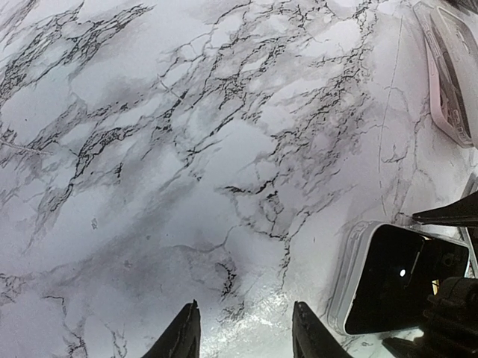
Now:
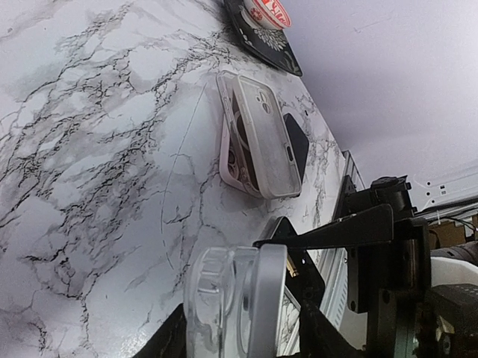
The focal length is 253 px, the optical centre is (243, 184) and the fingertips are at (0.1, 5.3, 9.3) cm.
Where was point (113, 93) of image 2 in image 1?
[315, 17]
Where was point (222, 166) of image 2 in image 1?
[433, 106]
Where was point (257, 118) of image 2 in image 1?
[461, 56]
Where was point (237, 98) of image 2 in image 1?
[441, 32]
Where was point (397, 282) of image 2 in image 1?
out of view
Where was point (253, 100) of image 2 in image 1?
[454, 36]
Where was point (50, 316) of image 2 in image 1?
[244, 257]
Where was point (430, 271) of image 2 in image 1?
out of view
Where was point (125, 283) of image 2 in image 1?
[336, 225]
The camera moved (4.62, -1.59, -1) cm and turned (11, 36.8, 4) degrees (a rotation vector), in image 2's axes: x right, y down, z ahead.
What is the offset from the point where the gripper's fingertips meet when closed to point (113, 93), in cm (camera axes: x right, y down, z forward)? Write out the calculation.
Same point in image 1: (315, 17)
Lens distortion: too large to triangulate
Estimated depth ≈ 18.9 cm
Right of the camera ≈ -11.2 cm
Down from the camera ≈ -7.8 cm
From the fingertips = (right, down, depth) - fingertips = (-11.2, -7.8, 18.9) - (0.1, 5.3, 9.3) = (-11.3, -13.1, 9.6) cm
Between the fingers? no
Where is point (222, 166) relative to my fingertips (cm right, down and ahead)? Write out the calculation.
Same point in image 1: (433, 106)
Lens distortion: too large to triangulate
Estimated depth ≈ 25.4 cm
Right of the camera = (x - centre x) · depth / focal length = (222 - 243) · 25.4 / 253 = -2.1 cm
Down from the camera = (y - centre y) · depth / focal length = (166 - 184) · 25.4 / 253 = -1.8 cm
From the fingertips = (right, down, depth) - fingertips = (-2.1, -1.8, 25.4) - (0.1, 5.3, 9.3) = (-2.2, -7.1, 16.1) cm
Between the fingers? no
